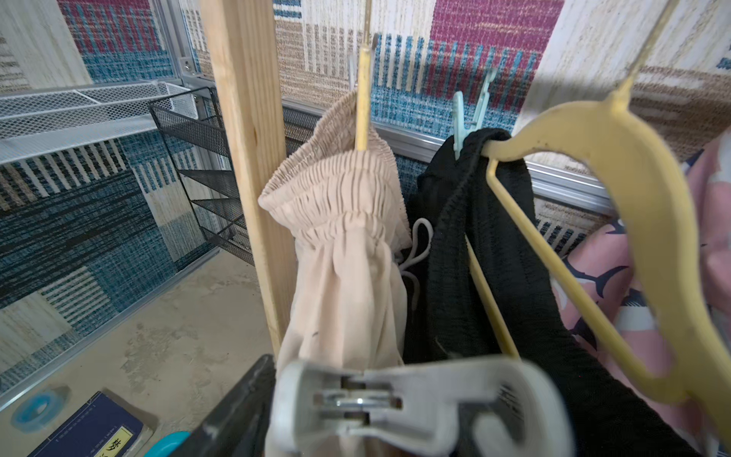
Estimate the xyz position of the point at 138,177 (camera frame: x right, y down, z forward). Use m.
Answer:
(-0.481, -0.098, 0.554)

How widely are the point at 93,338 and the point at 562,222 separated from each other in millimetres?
870

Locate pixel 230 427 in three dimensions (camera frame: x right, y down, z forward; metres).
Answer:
(-0.033, 0.047, 0.064)

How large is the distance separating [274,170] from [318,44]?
281 millimetres

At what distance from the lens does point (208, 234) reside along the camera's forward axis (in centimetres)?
64.5

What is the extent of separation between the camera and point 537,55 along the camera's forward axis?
0.29 m

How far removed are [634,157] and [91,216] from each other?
0.75 meters

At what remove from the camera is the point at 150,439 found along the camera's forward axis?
39.9cm

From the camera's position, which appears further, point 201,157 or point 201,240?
point 201,240

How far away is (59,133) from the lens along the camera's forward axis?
40.4 centimetres

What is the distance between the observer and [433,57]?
13.33 inches

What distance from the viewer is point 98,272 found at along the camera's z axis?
0.54m

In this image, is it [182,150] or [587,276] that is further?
[182,150]

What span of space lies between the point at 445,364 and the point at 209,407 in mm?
526

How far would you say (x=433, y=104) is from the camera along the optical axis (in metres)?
0.37

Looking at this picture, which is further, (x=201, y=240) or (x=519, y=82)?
(x=201, y=240)

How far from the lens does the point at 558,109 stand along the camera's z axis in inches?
5.10
